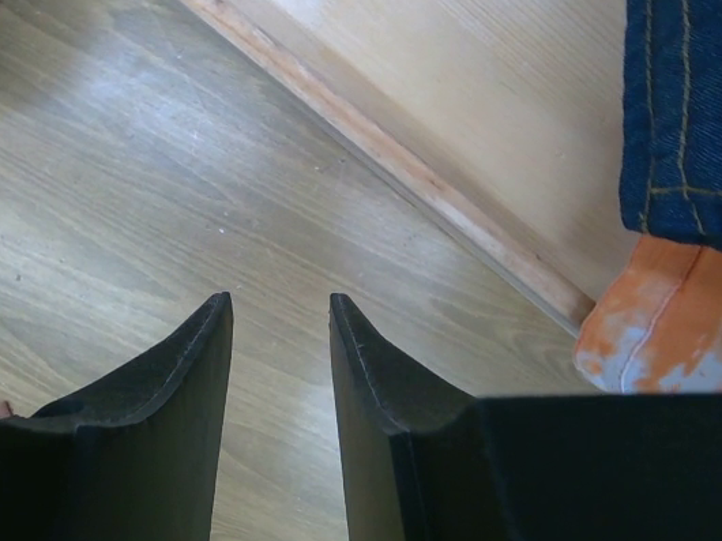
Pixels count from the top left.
Moving straight along its axis, the tool tip reaches the level of the orange cloth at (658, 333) after 33 mm.
Relative to the gripper, the orange cloth is on the right.
